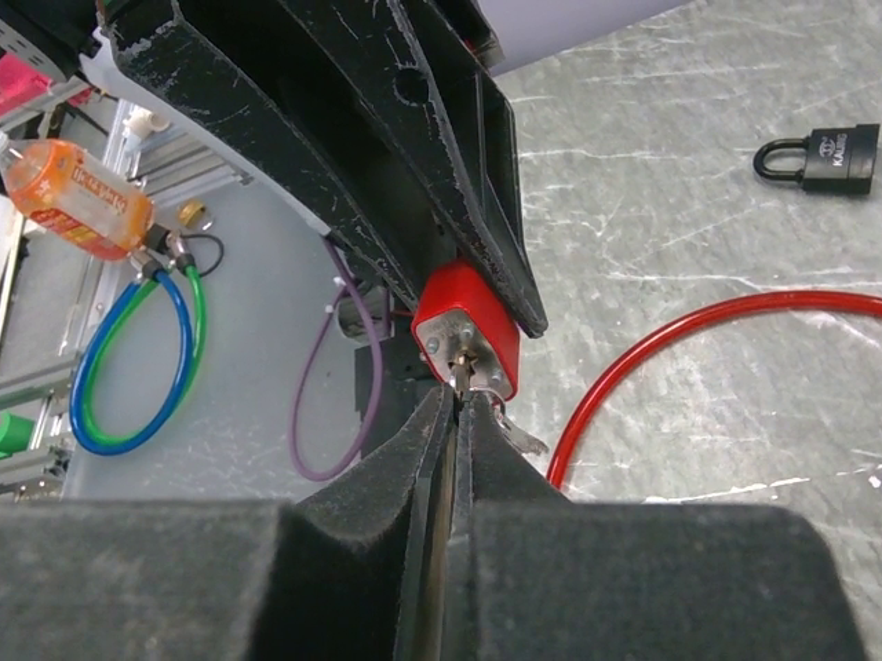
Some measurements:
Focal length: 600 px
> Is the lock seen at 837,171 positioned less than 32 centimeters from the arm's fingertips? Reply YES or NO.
NO
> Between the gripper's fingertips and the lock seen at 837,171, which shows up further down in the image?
the gripper's fingertips
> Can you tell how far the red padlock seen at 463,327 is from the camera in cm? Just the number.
15.2
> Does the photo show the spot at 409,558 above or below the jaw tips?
below
